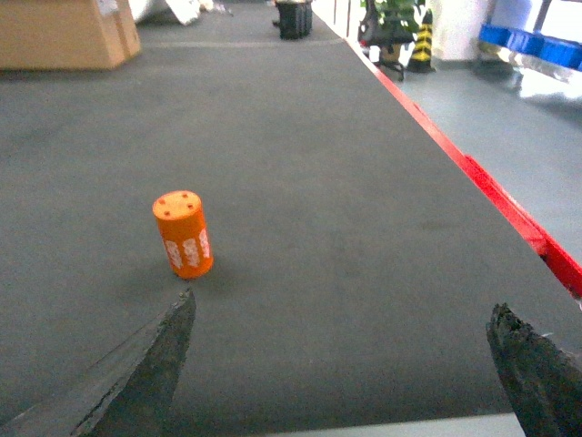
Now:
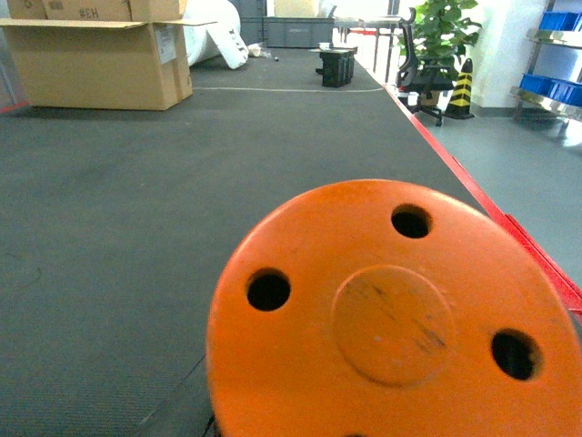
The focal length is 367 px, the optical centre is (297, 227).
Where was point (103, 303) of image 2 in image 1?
[59, 266]
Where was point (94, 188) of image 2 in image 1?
[38, 153]
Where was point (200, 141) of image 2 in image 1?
[153, 99]
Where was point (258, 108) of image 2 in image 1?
[214, 64]
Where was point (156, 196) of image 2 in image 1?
[109, 156]
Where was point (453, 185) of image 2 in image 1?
[415, 131]
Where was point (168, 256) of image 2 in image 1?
[126, 215]
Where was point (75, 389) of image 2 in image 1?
[35, 351]
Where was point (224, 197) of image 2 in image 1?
[182, 154]
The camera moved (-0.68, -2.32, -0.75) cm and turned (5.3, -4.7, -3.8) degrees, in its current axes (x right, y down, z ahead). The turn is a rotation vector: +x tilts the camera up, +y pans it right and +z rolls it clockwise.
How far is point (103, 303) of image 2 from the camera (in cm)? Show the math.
Same point in image 1: (59, 266)
Lens distortion: small
Without the rotation = (59, 266) rotated by (-5.3, 4.7, 3.8) degrees = (94, 284)
Disparity in y = 284 − 303 = -19 px
Pixels from centre = 284 − 227 = 57 px
Depth = (focal length × move down − pixels from centre × move ahead) / disparity = (367 × (-2.32) − 57 × (-0.75)) / (-19) = (-851.44 − (-42.75)) / (-19) = -808.69 / (-19) = 42.6 cm
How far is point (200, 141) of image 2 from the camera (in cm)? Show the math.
Same point in image 1: (153, 99)
Lens distortion: small
Without the rotation = (153, 99) rotated by (-5.3, 4.7, 3.8) degrees = (197, 131)
Disparity in y = 131 − 141 = -10 px
Pixels from centre = 131 − 227 = -96 px
Depth = (focal length × move down − pixels from centre × move ahead) / disparity = (367 × (-2.32) − (-96) × (-0.75)) / (-10) = (-851.44 − 72) / (-10) = -923.44 / (-10) = 92.3 cm
